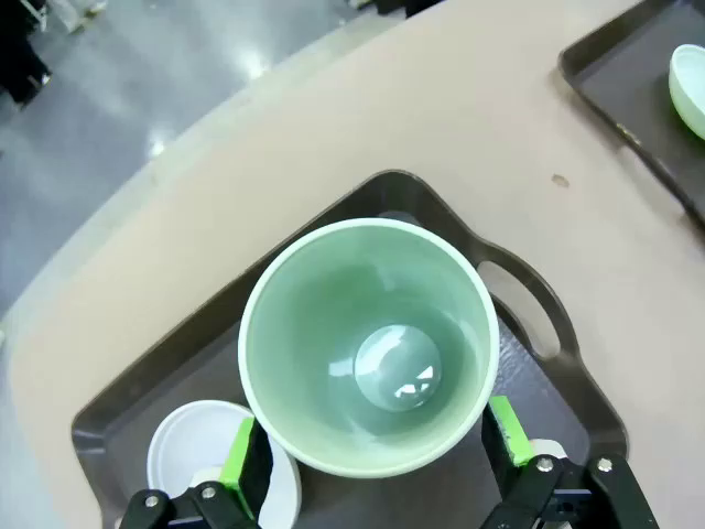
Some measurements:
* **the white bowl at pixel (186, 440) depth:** 25.4 centimetres
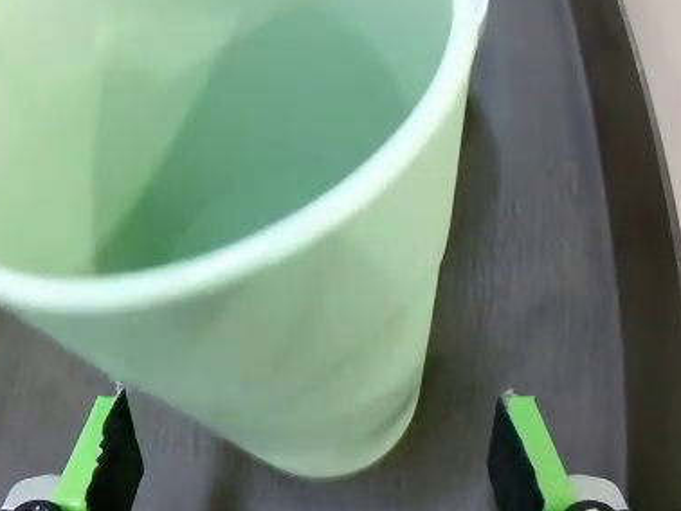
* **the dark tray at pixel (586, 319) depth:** 21.5 centimetres
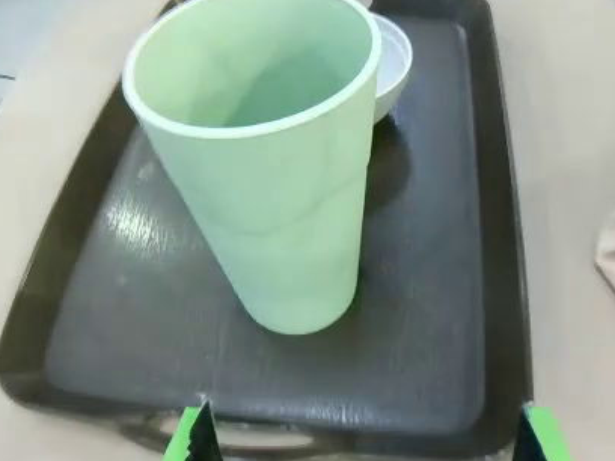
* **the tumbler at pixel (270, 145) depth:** 15.6 centimetres
